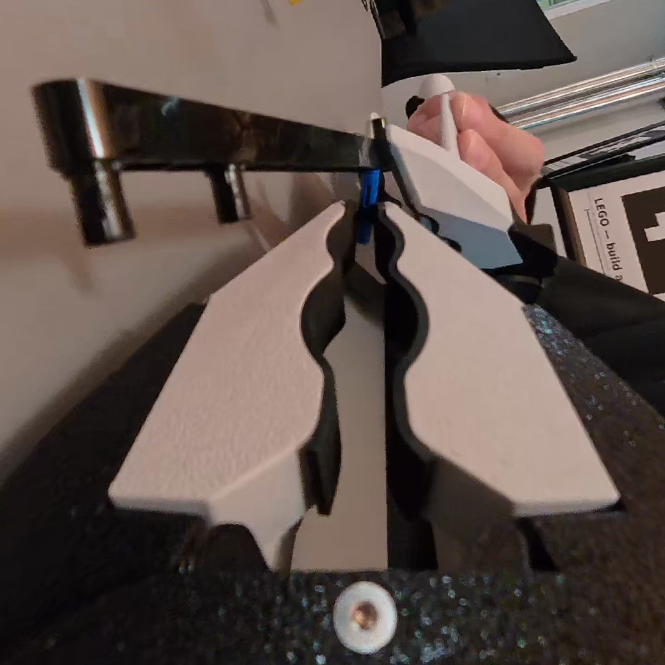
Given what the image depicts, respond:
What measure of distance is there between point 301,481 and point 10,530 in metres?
0.034

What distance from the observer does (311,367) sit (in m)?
0.085

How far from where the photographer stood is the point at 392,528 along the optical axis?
26.7 centimetres

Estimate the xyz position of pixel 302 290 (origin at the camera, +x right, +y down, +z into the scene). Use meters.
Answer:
(-0.005, -0.009, 0.100)

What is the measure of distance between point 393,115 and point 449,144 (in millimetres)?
4045

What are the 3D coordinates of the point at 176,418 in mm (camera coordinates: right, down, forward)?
(-22, 11, 79)

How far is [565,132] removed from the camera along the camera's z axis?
370.8 centimetres

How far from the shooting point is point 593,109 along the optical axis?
3451 millimetres

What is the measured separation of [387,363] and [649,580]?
0.860 feet

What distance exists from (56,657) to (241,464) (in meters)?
0.026

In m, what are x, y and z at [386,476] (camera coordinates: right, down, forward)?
(0.029, 0.070, 0.272)

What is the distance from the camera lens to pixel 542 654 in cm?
5.1

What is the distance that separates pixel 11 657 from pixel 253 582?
0.94 inches

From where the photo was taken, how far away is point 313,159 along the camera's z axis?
0.097m

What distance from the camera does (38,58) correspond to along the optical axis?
9.9 cm

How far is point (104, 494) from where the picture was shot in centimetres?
7.0

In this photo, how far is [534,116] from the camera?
12.193 ft

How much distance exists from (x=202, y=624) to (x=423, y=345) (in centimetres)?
5.0
